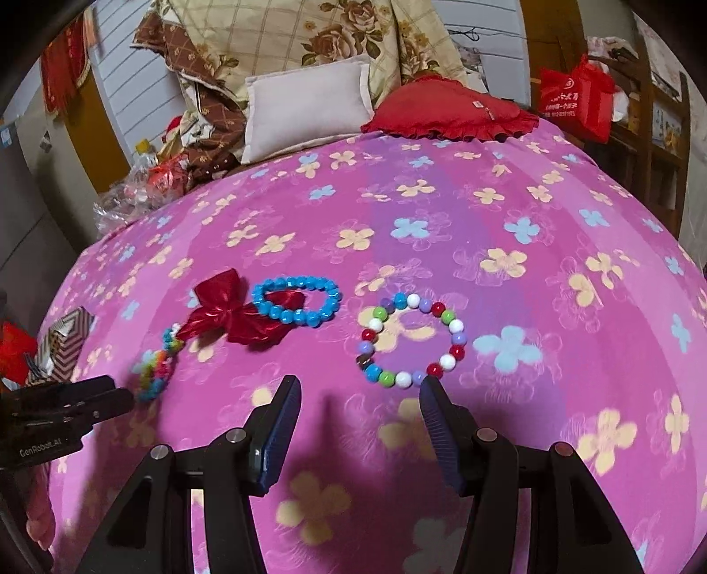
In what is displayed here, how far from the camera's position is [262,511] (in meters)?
0.116

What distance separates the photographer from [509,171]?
29.6 centimetres

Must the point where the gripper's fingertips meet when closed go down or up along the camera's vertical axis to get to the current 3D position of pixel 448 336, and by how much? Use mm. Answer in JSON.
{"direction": "up", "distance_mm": 21}

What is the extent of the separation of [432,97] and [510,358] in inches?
23.67

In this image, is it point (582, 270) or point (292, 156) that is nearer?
point (582, 270)

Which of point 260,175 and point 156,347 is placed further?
point 260,175

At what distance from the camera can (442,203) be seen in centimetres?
26.9

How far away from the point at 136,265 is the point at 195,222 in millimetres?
140

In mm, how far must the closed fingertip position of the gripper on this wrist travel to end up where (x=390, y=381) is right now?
28

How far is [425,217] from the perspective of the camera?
25.5cm

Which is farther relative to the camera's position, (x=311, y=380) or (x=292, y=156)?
(x=292, y=156)

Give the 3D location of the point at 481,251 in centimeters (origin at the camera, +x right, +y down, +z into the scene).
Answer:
(10.6, -5.2, 21.0)

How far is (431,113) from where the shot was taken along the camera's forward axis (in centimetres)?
43.8

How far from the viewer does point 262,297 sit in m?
0.195

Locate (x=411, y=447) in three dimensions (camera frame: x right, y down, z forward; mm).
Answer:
(29, 71, 129)

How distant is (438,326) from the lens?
0.173 m

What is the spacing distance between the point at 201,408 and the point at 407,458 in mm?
145

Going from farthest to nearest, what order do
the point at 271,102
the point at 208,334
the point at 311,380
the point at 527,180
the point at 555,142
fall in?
the point at 271,102 → the point at 555,142 → the point at 527,180 → the point at 208,334 → the point at 311,380

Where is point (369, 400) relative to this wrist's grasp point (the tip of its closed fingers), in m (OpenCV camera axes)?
(0.007, 0.014, 0.022)

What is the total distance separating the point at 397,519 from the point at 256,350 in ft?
0.484

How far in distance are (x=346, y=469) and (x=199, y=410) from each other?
11.6cm

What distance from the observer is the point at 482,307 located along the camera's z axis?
17.4cm

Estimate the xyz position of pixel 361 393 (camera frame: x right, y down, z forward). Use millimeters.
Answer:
(3, 47, 155)

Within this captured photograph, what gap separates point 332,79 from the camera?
0.611 metres

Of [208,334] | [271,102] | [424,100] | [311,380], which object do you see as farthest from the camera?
[271,102]

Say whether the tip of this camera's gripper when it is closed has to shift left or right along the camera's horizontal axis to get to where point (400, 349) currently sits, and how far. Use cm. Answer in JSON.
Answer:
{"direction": "right", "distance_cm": 2.7}

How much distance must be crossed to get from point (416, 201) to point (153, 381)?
32.0cm
